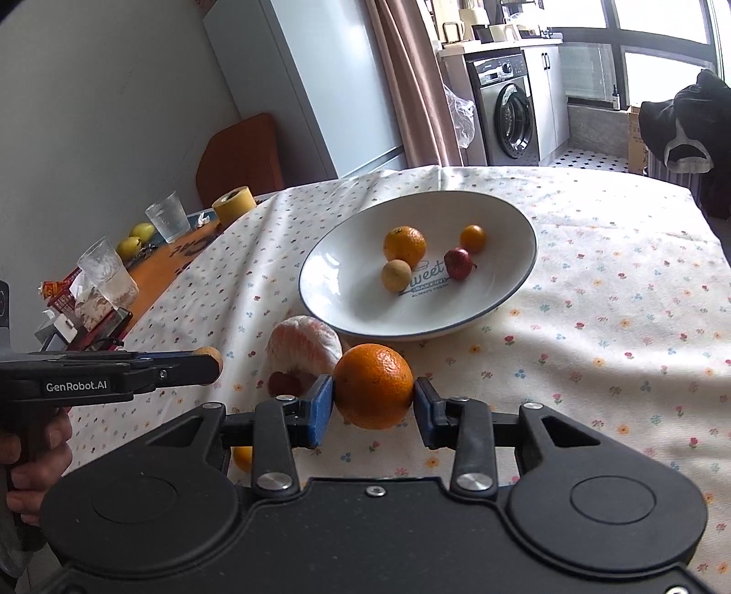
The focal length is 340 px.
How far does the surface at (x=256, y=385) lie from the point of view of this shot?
The surface at (x=256, y=385) is at a depth of 0.270 m.
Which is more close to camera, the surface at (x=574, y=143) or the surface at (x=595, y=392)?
Comparing the surface at (x=574, y=143) and the surface at (x=595, y=392), the smaller distance from the camera belongs to the surface at (x=595, y=392).
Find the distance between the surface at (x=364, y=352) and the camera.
The surface at (x=364, y=352) appears at a camera distance of 0.130 m.
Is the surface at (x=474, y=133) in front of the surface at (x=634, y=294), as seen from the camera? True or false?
false
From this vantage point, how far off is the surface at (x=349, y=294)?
From the viewpoint of this photo, the surface at (x=349, y=294) is 0.313 m away.
